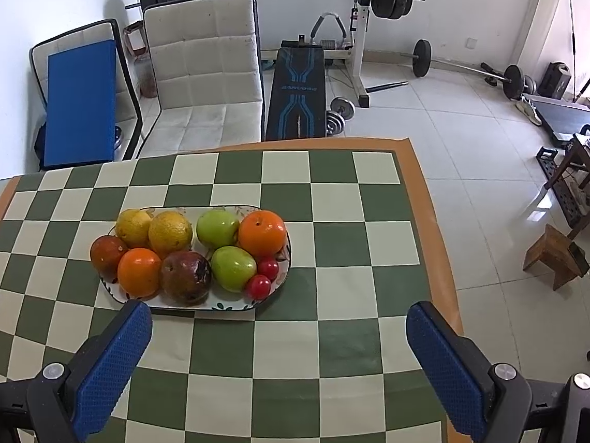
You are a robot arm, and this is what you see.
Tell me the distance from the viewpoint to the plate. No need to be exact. 15 in.
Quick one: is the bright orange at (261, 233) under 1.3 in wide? No.
